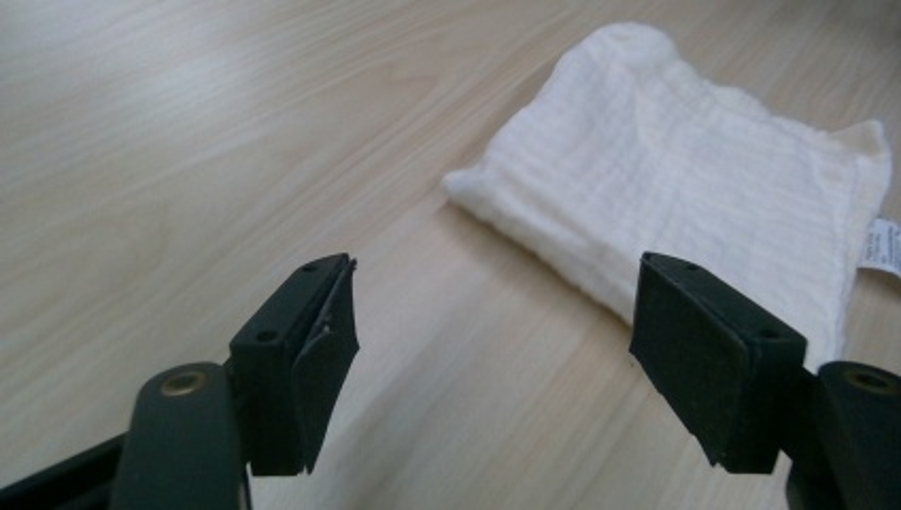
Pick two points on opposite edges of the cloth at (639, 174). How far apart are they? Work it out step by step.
Actual span: about 14.2 cm
Edge pixels: (510, 120), (855, 265)
Span in pixels = sqrt((855 - 510)^2 + (265 - 120)^2) = 374 px
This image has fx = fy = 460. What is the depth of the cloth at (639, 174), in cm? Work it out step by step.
Distance = focal length * actual span / span in pixels = 460 * 14.2 / 374 = 17.5 cm
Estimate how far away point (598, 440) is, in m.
0.149
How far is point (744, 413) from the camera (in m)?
0.069
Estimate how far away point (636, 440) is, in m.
0.151
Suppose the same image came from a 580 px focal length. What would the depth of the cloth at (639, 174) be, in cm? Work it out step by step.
Distance = focal length * actual span / span in pixels = 580 * 14.2 / 374 = 22.0 cm
